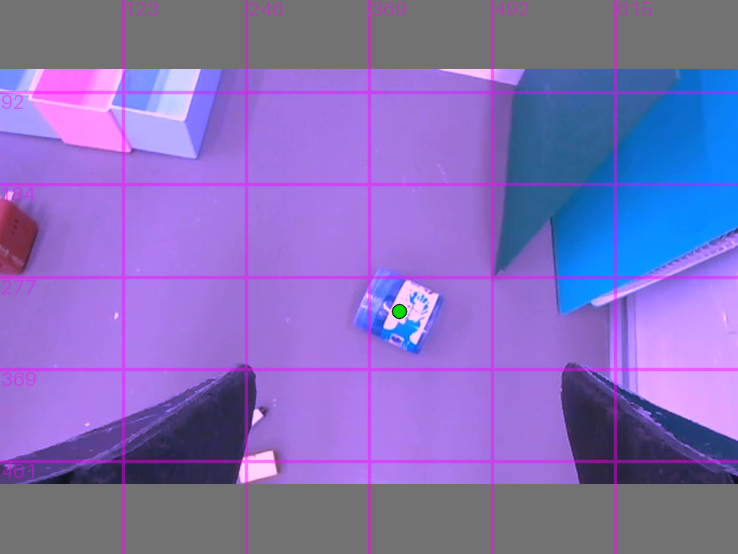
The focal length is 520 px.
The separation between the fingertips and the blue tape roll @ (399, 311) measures 341 mm.
